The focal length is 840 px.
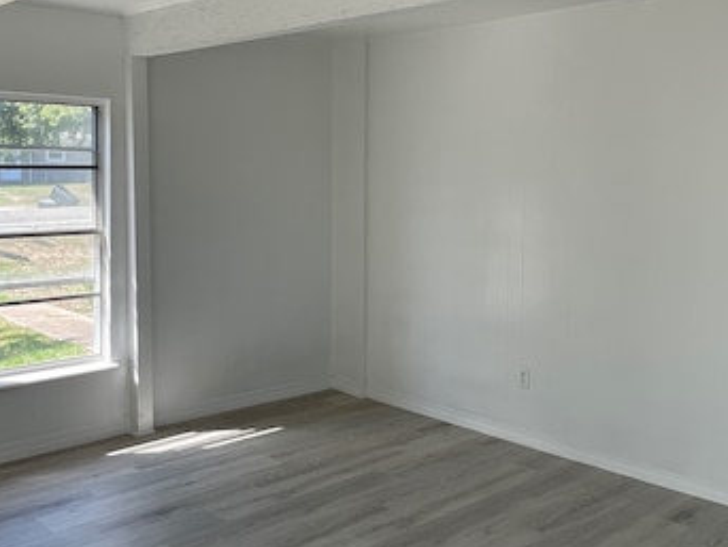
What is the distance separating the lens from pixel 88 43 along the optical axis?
15.7ft

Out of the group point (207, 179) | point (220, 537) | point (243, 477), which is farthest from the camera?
point (207, 179)

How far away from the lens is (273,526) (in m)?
3.92

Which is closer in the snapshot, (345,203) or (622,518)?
(622,518)

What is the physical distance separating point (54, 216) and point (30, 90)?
720 mm

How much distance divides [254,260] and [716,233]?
299 cm

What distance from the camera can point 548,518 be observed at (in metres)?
4.01

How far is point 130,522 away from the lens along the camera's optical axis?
13.0 feet

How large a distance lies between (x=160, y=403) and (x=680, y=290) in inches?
126

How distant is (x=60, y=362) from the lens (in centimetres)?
504

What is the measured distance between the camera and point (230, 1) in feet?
13.7

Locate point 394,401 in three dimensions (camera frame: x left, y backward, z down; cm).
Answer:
(-22, -591, 88)

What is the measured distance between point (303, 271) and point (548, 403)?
2.04 m

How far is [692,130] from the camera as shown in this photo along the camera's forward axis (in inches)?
162

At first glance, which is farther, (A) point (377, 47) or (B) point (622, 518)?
(A) point (377, 47)

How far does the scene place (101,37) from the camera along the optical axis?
484 centimetres

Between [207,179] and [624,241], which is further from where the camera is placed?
[207,179]

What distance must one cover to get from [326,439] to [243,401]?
2.96 ft

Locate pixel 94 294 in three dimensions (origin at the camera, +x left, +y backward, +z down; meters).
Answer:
(1.61, -5.10, 0.12)

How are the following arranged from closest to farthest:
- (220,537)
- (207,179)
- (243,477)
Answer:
(220,537) → (243,477) → (207,179)

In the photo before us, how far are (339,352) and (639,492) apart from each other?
2.59 m

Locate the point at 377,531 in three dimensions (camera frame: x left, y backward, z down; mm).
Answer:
(-66, -3883, 1158)

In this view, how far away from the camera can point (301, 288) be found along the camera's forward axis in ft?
19.9
